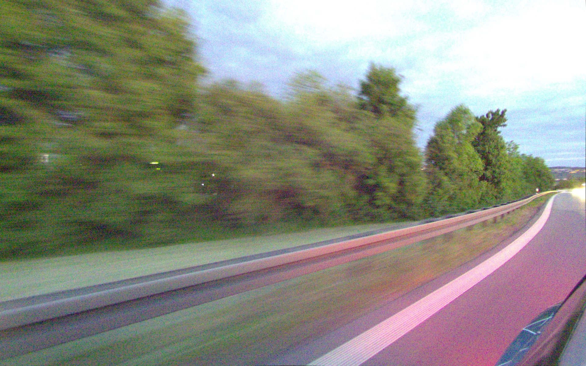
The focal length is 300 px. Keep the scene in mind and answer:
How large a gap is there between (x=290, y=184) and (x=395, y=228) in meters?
4.49

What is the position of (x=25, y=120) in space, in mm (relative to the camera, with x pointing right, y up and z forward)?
(-9511, 2060, 10927)

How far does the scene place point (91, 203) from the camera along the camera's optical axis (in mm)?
9711

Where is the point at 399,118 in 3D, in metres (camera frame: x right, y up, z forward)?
(5.93, 3.15, 16.31)

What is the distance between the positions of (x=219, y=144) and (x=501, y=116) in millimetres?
28301

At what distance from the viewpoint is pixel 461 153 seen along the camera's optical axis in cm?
2288

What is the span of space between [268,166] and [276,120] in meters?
2.28

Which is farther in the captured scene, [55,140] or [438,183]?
[438,183]

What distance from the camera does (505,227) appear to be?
34.1 feet

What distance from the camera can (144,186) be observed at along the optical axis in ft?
32.1

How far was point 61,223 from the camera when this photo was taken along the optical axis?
10.7m

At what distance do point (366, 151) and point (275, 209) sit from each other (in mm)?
5171

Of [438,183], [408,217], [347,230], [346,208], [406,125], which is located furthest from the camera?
[438,183]

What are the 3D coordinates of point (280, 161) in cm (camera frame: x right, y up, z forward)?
(-34, 66, 1130)

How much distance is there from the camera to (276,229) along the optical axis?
523 inches

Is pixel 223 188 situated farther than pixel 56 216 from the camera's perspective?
Yes

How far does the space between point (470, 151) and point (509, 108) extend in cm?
710

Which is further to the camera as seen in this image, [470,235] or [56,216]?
[56,216]

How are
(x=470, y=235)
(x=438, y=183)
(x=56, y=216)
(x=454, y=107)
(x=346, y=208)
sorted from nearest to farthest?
(x=470, y=235), (x=56, y=216), (x=346, y=208), (x=438, y=183), (x=454, y=107)

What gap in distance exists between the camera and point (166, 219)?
12.7m

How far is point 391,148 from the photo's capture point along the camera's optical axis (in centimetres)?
1564

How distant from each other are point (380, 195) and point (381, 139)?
444cm

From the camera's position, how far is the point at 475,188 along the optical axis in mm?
22582
